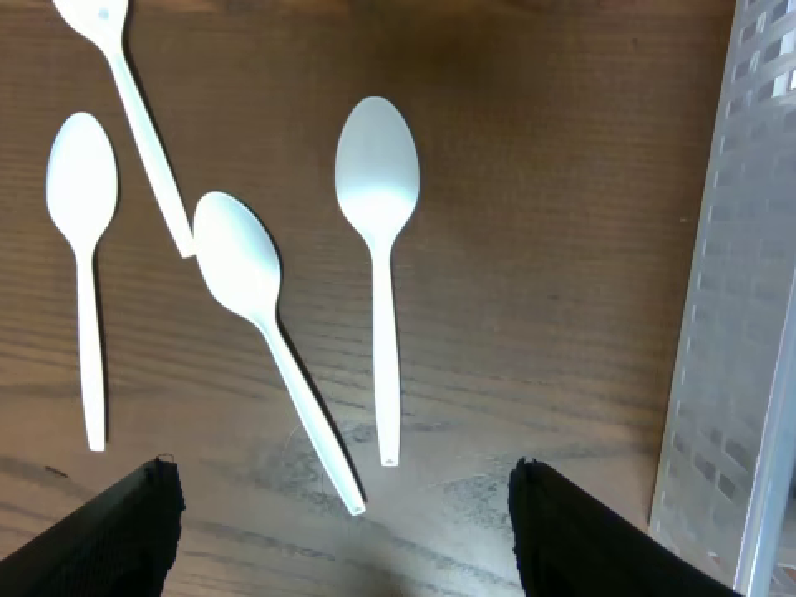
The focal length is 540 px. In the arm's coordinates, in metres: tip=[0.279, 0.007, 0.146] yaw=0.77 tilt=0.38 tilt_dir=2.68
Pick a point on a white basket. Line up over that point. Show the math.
White basket: pixel (768, 387)
Where the gripper would land: (382, 340)
Error right in the picture: about 0.115 m
Error up in the picture: about 0.004 m
Picture right, in the arm's axes = (cos(yaw), sin(yaw)) = (cos(0.77), sin(0.77)) = (0.718, 0.696)
Picture up, in the arm's axes = (-sin(yaw), cos(yaw)) = (-0.696, 0.718)
Move = error right * picture right + error up * picture up = 0.115 * (0.718, 0.696) + 0.004 * (-0.696, 0.718) = (0.080, 0.083) m
Target = tip + move = (0.279, 0.007) + (0.080, 0.083) = (0.359, 0.090) m
Length of the move = sqrt(0.080^2 + 0.083^2) = 0.115 m
Lined up to begin with (within 0.02 m)? 0.115 >= 0.02, so no
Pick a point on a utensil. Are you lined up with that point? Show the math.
Utensil: pixel (377, 165)
Where the gripper would land: (382, 340)
Error right in the picture: about -0.003 m
Error up in the picture: about 0.080 m
Picture right, in the arm's axes = (cos(yaw), sin(yaw)) = (cos(0.77), sin(0.77)) = (0.718, 0.696)
Picture up, in the arm's axes = (-sin(yaw), cos(yaw)) = (-0.696, 0.718)
Move = error right * picture right + error up * picture up = -0.003 * (0.718, 0.696) + 0.080 * (-0.696, 0.718) = (-0.058, 0.055) m
Target = tip + move = (0.279, 0.007) + (-0.058, 0.055) = (0.221, 0.062) m
Length of the move = sqrt((-0.058)^2 + 0.055^2) = 0.080 m
Lined up (within 0.02 m)? 0.080 >= 0.02, so no
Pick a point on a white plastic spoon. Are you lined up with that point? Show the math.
White plastic spoon: pixel (82, 166)
Where the gripper would land: (382, 340)
Error right in the picture: about -0.146 m
Error up in the picture: about 0.082 m
Picture right, in the arm's axes = (cos(yaw), sin(yaw)) = (cos(0.77), sin(0.77)) = (0.718, 0.696)
Picture up, in the arm's axes = (-sin(yaw), cos(yaw)) = (-0.696, 0.718)
Move = error right * picture right + error up * picture up = -0.146 * (0.718, 0.696) + 0.082 * (-0.696, 0.718) = (-0.162, -0.043) m
Target = tip + move = (0.279, 0.007) + (-0.162, -0.043) = (0.117, -0.036) m
Length of the move = sqrt((-0.162)^2 + (-0.043)^2) = 0.168 m
Lined up (within 0.02 m)? 0.168 >= 0.02, so no
